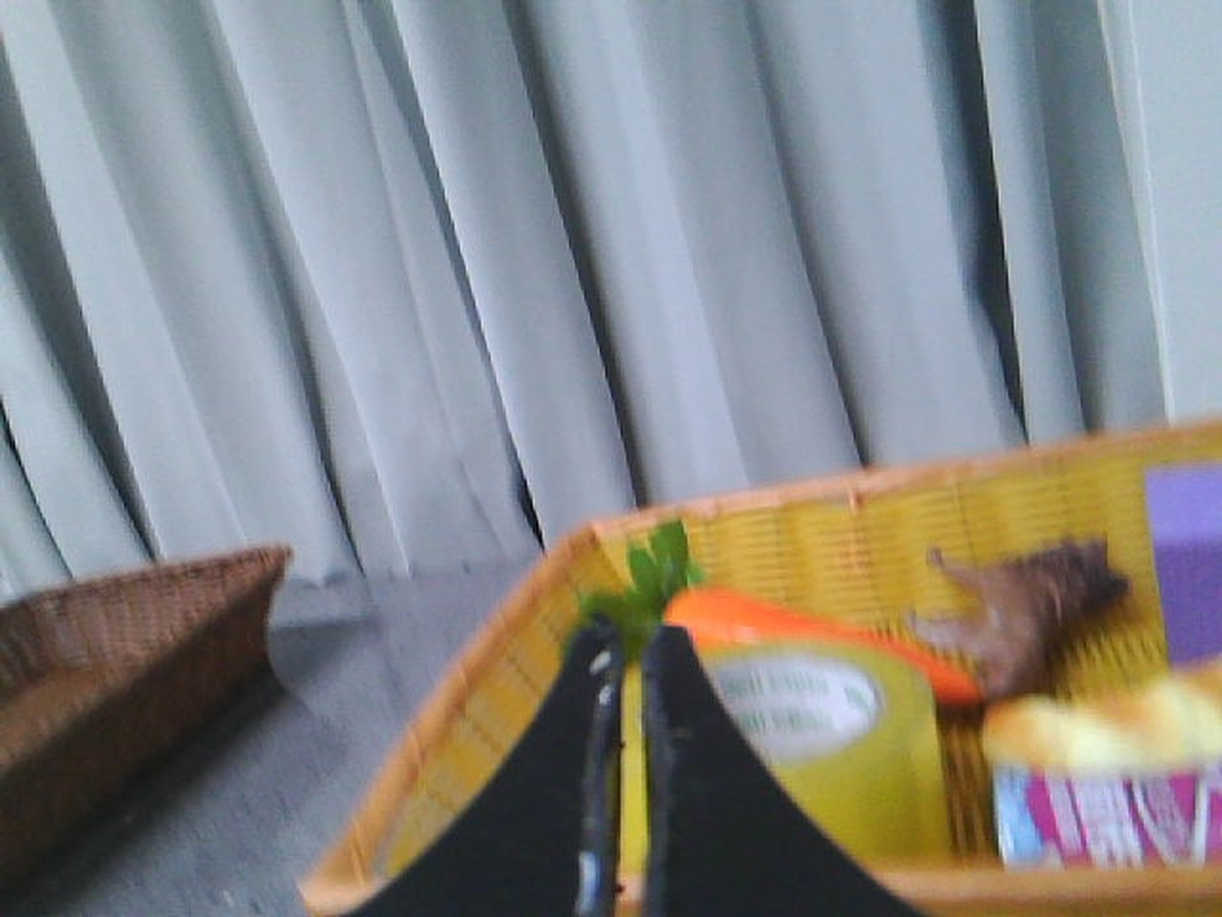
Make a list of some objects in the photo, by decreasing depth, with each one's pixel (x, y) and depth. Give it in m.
1. gray curtain: [386, 287], 0.665 m
2. brown wicker basket: [100, 677], 0.632 m
3. yellow basket: [854, 547], 0.465 m
4. orange toy carrot: [711, 616], 0.420 m
5. brown ginger root: [1028, 602], 0.388 m
6. yellow cylindrical container: [774, 688], 0.350 m
7. yellow bread: [1173, 721], 0.276 m
8. pink and white package: [1047, 820], 0.240 m

